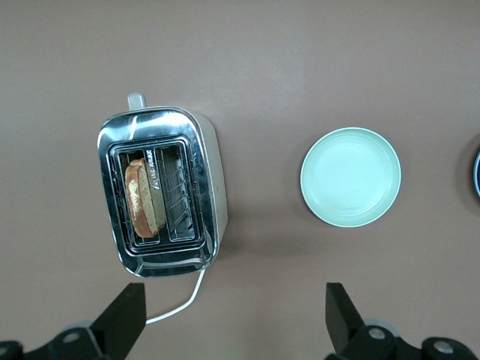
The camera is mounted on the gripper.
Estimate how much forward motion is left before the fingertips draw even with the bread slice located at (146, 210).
241 mm
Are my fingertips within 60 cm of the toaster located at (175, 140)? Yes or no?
Yes
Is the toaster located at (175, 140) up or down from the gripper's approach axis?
Up
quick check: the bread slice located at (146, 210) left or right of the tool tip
Left
